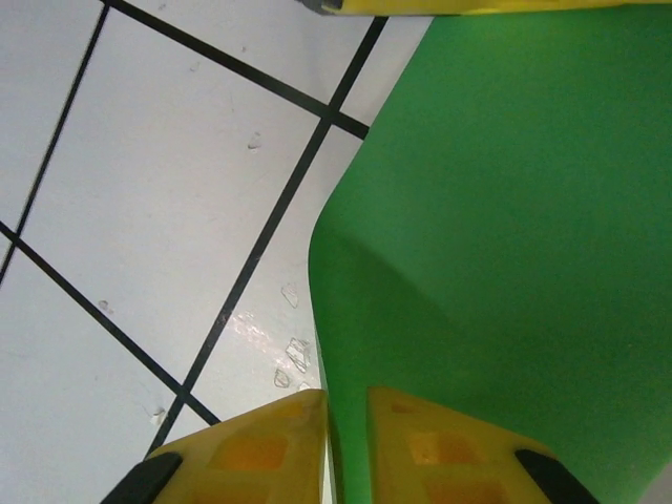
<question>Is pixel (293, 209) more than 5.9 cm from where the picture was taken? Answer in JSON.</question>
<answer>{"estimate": true}</answer>
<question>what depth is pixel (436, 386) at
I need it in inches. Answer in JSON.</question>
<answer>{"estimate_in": 4.1}</answer>
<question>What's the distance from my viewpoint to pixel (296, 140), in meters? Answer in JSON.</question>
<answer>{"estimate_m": 0.121}</answer>
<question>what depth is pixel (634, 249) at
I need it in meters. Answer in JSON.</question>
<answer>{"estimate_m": 0.089}</answer>
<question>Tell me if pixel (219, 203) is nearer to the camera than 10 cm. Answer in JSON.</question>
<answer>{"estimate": false}</answer>
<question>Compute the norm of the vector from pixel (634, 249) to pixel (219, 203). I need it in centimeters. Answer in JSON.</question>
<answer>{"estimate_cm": 11.1}</answer>
